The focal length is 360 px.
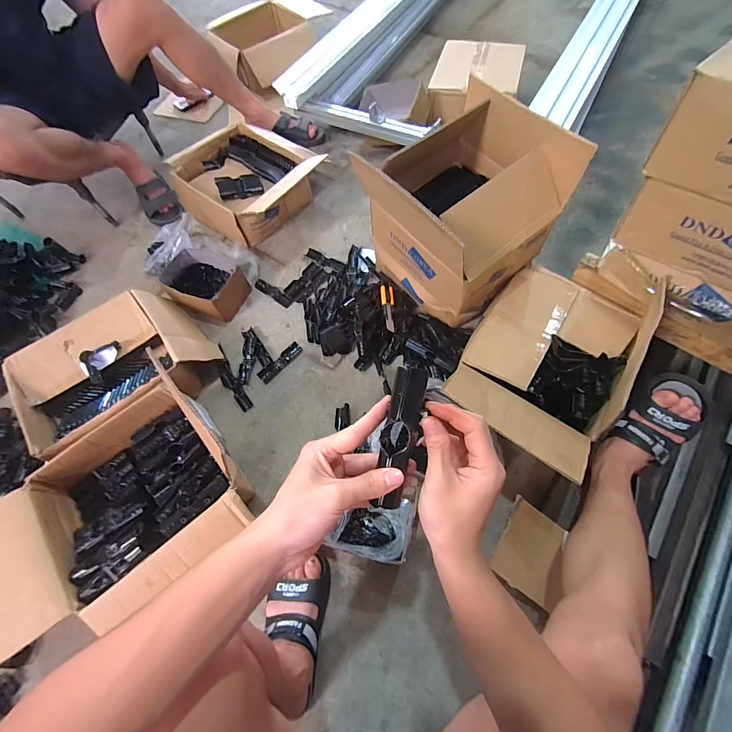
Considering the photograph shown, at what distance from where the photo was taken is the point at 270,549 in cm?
28.8

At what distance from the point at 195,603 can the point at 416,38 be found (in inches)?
82.10

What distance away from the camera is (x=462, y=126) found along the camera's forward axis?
826 mm

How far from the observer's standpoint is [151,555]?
631 millimetres

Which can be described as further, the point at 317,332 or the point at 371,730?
the point at 317,332

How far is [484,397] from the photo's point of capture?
661 mm

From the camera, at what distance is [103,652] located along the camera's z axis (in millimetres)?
264

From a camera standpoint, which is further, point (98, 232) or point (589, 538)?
point (98, 232)

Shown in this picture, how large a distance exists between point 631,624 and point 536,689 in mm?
207

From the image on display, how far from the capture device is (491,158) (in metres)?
0.81

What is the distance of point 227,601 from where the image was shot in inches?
11.05

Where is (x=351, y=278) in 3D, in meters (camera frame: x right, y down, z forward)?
(-0.041, -0.243, 1.007)

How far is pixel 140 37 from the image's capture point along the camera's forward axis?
0.98 m

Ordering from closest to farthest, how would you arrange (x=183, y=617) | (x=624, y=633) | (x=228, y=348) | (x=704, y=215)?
(x=183, y=617) < (x=624, y=633) < (x=704, y=215) < (x=228, y=348)

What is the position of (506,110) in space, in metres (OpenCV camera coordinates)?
(0.275, -0.502, 0.714)

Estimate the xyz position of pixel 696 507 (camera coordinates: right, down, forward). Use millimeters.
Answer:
(623, 268, 686)

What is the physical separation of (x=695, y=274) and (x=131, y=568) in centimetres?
108.6

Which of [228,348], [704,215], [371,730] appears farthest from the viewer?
[228,348]

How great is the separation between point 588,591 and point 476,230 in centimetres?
59.6

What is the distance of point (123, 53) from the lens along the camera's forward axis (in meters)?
0.99

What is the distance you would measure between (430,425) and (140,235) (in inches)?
48.04

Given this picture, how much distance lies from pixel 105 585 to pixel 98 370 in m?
0.46
